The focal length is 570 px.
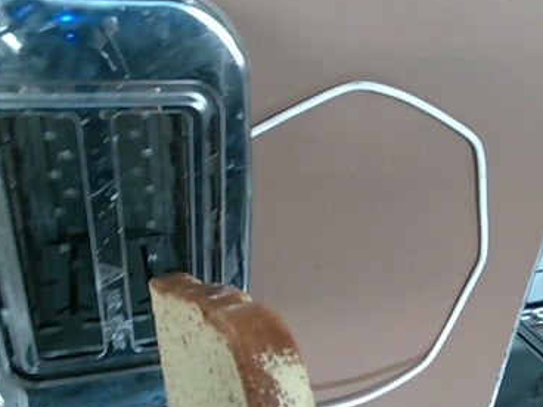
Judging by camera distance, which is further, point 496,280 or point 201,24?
point 496,280

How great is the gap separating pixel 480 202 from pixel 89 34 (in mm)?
447

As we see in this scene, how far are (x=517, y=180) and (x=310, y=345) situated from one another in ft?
0.925

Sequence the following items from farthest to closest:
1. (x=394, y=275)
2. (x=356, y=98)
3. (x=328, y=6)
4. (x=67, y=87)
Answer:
(x=394, y=275)
(x=356, y=98)
(x=328, y=6)
(x=67, y=87)

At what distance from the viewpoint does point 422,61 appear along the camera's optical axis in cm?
51.1

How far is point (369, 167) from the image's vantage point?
0.538 meters

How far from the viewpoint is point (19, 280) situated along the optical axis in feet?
0.981

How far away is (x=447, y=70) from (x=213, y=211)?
0.308 m

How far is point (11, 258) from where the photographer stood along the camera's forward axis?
11.54 inches

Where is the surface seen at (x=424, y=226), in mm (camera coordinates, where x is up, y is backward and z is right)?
(-24, -583, 159)

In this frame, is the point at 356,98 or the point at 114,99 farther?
the point at 356,98

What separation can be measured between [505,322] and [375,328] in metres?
0.183

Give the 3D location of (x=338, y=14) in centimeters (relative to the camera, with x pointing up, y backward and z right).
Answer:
(15.2, -47.5, 5.5)

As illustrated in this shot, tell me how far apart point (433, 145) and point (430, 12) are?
4.73 inches

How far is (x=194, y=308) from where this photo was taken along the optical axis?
18.1cm

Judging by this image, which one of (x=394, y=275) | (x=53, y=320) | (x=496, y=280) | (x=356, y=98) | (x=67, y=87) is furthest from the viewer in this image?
(x=496, y=280)

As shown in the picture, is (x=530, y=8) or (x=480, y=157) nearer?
(x=530, y=8)

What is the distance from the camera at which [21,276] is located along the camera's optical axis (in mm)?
299

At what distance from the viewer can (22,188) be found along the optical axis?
11.22 inches

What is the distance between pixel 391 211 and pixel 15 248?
0.368 m

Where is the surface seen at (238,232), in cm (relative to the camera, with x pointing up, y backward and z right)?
(-1.7, -32.4, -1.8)

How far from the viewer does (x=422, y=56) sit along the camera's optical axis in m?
0.509

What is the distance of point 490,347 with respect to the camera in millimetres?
685
